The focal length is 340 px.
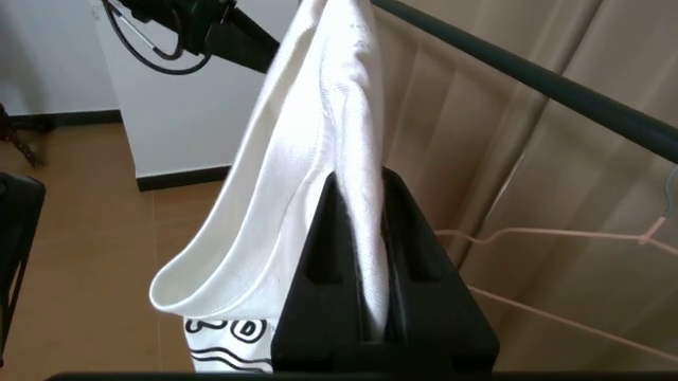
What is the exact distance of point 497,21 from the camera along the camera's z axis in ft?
1.82

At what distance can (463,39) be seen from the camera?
0.40 meters

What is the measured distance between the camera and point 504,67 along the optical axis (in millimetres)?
372

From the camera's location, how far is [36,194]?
1.525ft

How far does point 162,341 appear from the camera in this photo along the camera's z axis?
124.5 cm
